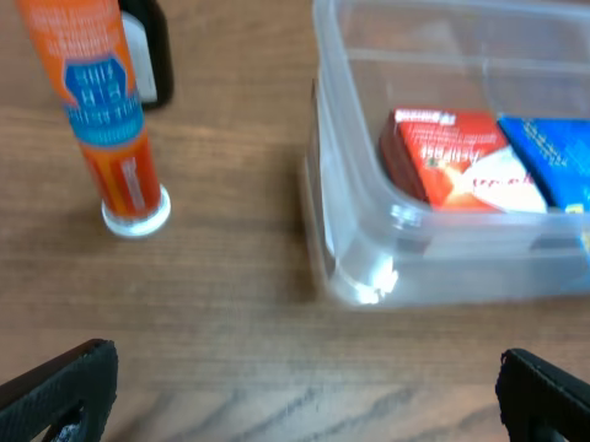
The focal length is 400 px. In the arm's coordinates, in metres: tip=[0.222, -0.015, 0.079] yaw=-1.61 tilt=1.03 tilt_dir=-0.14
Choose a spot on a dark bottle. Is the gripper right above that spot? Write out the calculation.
Dark bottle: pixel (145, 23)
Going straight down, the gripper lands at: (268, 413)
Gap right in the picture ~ -0.080 m
Gap up in the picture ~ 0.174 m
Picture right, in the arm's axes = (cos(yaw), sin(yaw)) = (cos(-1.61), sin(-1.61)) = (-0.039, -0.999)
Picture up, in the arm's axes = (-sin(yaw), cos(yaw)) = (0.999, -0.039)
Move = gap right * picture right + gap up * picture up = -0.080 * (-0.039, -0.999) + 0.174 * (0.999, -0.039) = (0.177, 0.073) m
New position = tip + move = (0.222, -0.015) + (0.177, 0.073) = (0.399, 0.058) m
Length of the move = sqrt(0.177**2 + 0.073**2) = 0.191 m
Lined up (within 0.02 m)? 0.191 >= 0.02, so no
